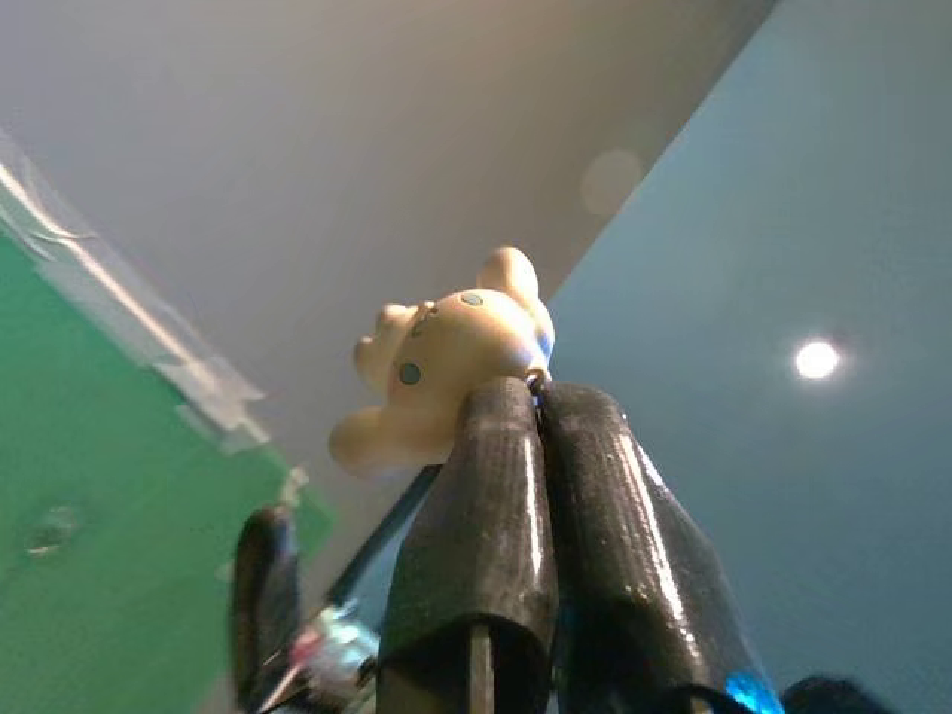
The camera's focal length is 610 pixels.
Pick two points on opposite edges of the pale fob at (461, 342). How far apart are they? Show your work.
True span ≈ 6.0 cm
Edge pixels: (332, 453), (536, 279)
Span in the image = √((536 - 332)² + (453 - 279)²) = 268 px
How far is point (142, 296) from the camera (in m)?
0.483
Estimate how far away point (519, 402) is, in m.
0.092
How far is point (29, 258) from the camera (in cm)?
42.2
